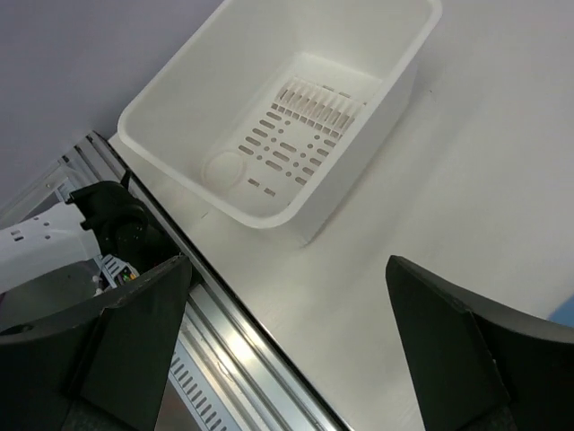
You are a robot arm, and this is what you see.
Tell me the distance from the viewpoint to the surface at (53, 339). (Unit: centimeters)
6.6
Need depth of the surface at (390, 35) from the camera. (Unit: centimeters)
47.1
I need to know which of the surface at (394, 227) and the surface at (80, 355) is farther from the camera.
surface at (394, 227)
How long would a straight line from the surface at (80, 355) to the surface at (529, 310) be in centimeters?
46.7
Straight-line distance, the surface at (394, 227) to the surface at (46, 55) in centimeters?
59.9
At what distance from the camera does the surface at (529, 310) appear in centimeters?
40.3
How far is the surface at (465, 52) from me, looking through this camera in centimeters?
56.0
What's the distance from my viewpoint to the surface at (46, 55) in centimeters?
55.1
